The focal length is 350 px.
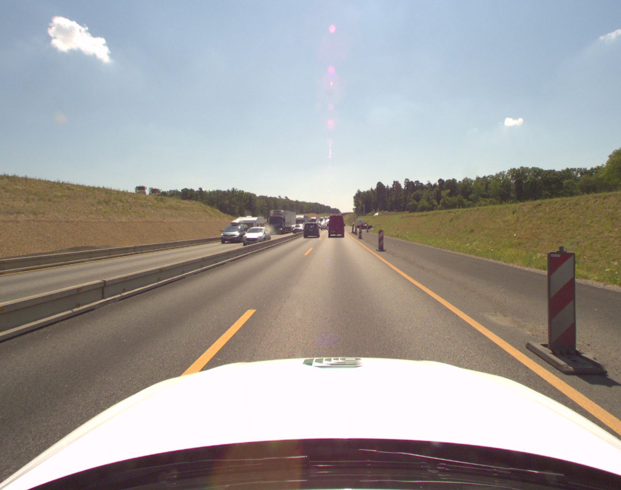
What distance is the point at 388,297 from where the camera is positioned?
7484 millimetres

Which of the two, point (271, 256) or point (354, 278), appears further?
point (271, 256)

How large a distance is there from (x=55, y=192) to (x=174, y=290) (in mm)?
75777

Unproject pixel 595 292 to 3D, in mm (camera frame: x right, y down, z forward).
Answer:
(6282, 1033, 7581)

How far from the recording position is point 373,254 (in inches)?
719

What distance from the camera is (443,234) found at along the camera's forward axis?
33392mm

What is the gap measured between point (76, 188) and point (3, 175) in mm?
16307

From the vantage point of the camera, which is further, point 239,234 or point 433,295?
point 239,234

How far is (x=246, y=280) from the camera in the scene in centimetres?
1032

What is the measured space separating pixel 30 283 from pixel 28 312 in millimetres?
6513

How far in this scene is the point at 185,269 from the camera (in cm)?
1125

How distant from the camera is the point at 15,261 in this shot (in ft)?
44.6

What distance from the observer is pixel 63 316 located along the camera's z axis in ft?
20.3

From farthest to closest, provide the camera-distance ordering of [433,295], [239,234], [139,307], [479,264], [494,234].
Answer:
1. [239,234]
2. [494,234]
3. [479,264]
4. [433,295]
5. [139,307]

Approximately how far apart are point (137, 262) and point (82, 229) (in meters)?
45.6

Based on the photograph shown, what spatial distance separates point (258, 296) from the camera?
794cm

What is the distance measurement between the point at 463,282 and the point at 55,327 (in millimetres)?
8562

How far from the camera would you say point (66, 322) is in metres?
6.12

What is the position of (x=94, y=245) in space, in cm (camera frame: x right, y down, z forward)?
(-3024, -3, 5165)

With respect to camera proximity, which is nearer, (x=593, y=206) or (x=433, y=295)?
(x=433, y=295)

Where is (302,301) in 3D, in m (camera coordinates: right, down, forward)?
(-0.15, 1.11, 7.30)

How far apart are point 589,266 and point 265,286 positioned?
1160cm

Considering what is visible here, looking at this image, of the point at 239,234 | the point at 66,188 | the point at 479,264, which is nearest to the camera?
the point at 479,264
